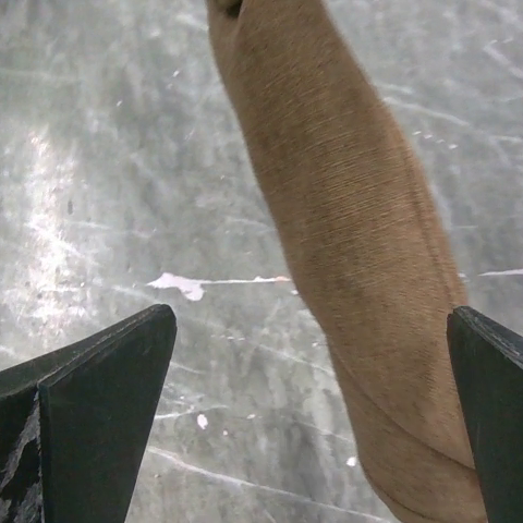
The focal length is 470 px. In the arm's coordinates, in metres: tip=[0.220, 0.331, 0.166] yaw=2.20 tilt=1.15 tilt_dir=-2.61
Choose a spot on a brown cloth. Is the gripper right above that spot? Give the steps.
Brown cloth: at (341, 177)
Going straight down, the gripper lands at: (270, 355)
Error right in the picture ≈ 0.009 m
Error up in the picture ≈ 0.048 m
Picture right, in the arm's axes = (cos(yaw), sin(yaw)) = (cos(2.20), sin(2.20)) = (-0.589, 0.808)
Picture up, in the arm's axes = (-sin(yaw), cos(yaw)) = (-0.808, -0.589)
Move = error right × picture right + error up × picture up = 0.009 × (-0.589, 0.808) + 0.048 × (-0.808, -0.589) = (-0.044, -0.021) m
New position = tip + move = (0.220, 0.331) + (-0.044, -0.021) = (0.176, 0.310) m
Distance to move = √((-0.044)² + (-0.021)²) = 0.049 m
Lined up (within 0.02 m)? 0.049 ≥ 0.02, so no
